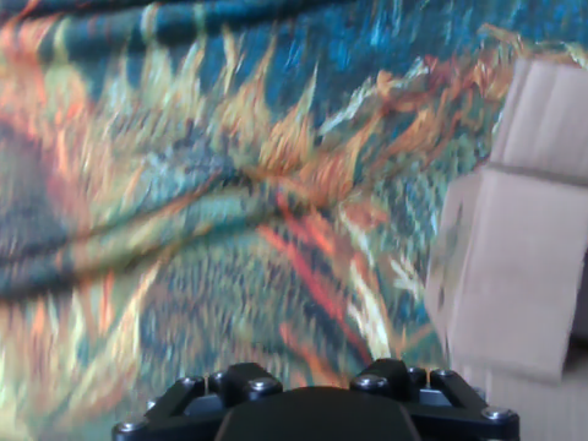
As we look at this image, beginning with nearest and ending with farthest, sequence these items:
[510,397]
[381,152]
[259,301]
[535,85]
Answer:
[535,85] < [510,397] < [381,152] < [259,301]

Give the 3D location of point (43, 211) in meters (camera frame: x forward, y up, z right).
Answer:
(0.471, 0.008, -0.206)

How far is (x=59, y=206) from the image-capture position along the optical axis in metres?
0.469

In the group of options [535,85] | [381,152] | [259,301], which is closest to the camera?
[535,85]

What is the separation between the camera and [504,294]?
28.5cm

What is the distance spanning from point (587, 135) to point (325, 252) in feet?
0.727

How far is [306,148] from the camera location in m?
0.432

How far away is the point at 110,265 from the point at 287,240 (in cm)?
14.0

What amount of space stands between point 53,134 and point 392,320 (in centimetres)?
31.4

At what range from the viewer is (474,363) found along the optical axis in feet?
0.958

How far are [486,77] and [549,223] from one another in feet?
0.583

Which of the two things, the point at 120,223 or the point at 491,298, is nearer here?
the point at 491,298

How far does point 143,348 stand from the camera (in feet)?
1.526

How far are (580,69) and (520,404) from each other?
17.1cm

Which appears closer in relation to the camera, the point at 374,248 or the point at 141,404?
the point at 374,248

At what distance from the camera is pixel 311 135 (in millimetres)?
434

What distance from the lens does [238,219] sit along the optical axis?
43.2 centimetres

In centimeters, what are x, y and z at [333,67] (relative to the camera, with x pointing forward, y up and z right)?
(43.1, 11.9, 3.1)

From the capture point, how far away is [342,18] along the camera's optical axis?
42.7 centimetres

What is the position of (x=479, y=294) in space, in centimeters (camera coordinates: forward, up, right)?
(28.8, -3.9, 9.8)

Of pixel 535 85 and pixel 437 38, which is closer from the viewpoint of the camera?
pixel 535 85

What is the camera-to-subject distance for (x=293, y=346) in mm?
447

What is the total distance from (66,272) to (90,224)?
0.043 metres
